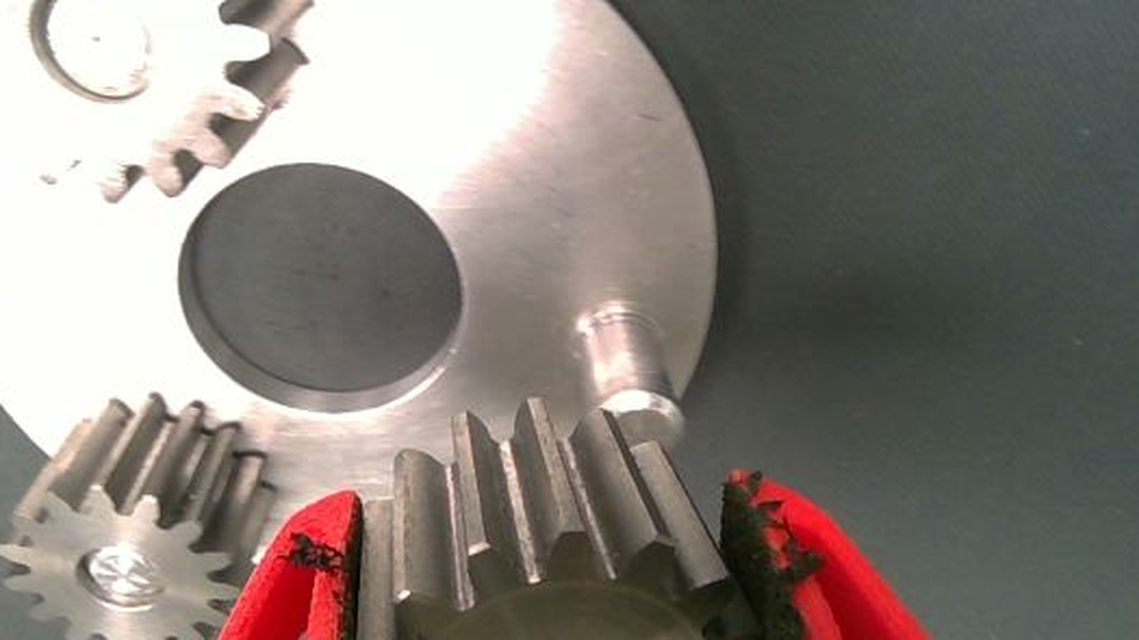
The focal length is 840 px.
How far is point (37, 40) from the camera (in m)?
0.101
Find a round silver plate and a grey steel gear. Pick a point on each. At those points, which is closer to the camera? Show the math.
Round silver plate: at (476, 79), depth ≈ 12.9 cm
Grey steel gear: at (554, 615), depth ≈ 8.0 cm
Depths: 8.0 < 12.9
Answer: grey steel gear
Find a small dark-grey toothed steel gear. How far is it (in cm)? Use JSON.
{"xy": [124, 3], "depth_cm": 9.9}
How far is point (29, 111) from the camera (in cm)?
10.4
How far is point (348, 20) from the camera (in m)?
0.124
